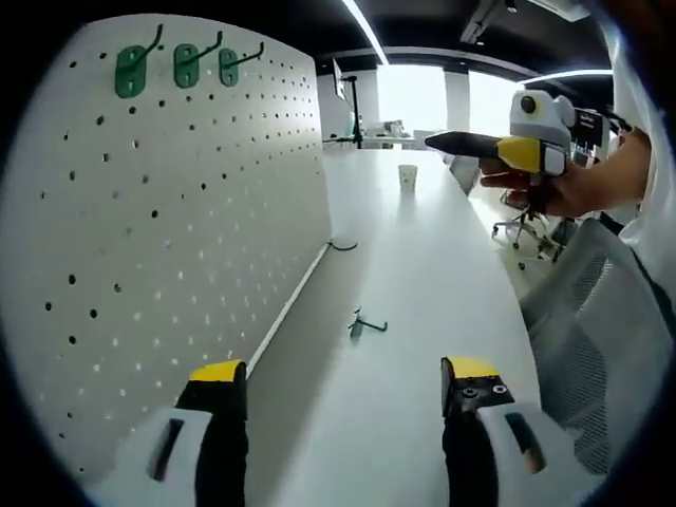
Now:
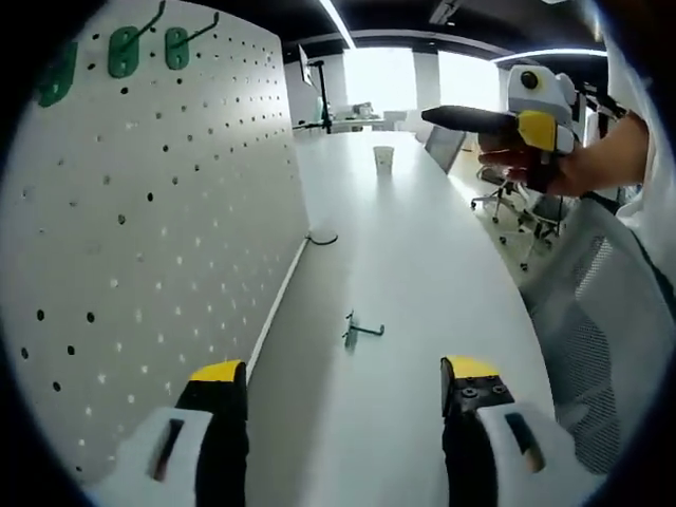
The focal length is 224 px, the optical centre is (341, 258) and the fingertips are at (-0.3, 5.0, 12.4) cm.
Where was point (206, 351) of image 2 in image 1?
[215, 339]
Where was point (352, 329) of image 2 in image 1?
[358, 322]
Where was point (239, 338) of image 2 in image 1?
[247, 333]
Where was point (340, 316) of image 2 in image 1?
[350, 312]
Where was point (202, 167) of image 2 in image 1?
[231, 175]
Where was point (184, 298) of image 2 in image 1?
[199, 291]
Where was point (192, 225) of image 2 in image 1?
[214, 227]
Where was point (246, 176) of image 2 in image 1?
[274, 185]
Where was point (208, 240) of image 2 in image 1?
[228, 240]
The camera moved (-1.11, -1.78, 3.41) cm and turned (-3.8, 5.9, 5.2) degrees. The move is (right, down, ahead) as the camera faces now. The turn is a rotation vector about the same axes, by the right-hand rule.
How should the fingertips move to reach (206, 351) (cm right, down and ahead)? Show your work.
In image 1: (215, 339)
Lens distortion: too large to triangulate
Estimated depth ≈ 15.2 cm
Right of the camera ≈ -11.4 cm
Down from the camera ≈ 7.8 cm
Offset = (right, down, depth) - fingertips = (-11.4, 7.8, 15.2) - (-0.3, 5.0, 12.4) = (-11.1, 2.8, 2.8) cm
Would the fingertips close on that exact spot? no
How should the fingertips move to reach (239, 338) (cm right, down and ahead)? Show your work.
In image 1: (247, 333)
Lens distortion: too large to triangulate
Estimated depth ≈ 20.2 cm
Right of the camera ≈ -10.5 cm
Down from the camera ≈ 8.2 cm
Offset = (right, down, depth) - fingertips = (-10.5, 8.2, 20.2) - (-0.3, 5.0, 12.4) = (-10.2, 3.2, 7.8) cm
Would the fingertips close on that exact spot? no
